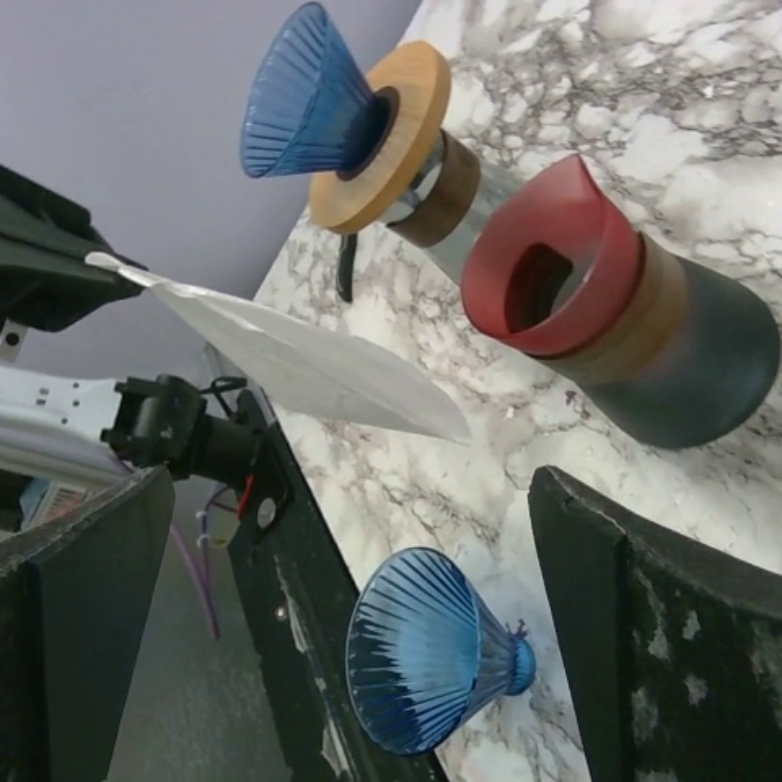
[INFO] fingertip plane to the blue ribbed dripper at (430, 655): 3.6 cm
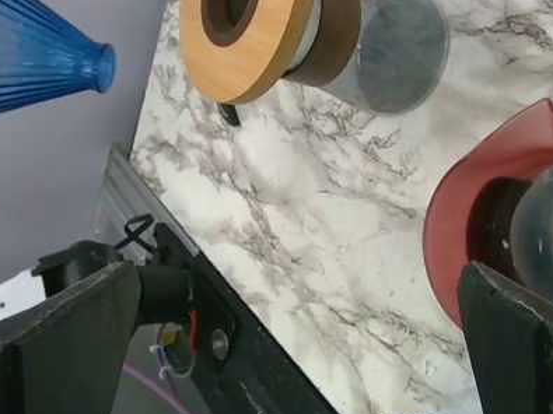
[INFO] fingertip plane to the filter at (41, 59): 18.5 cm
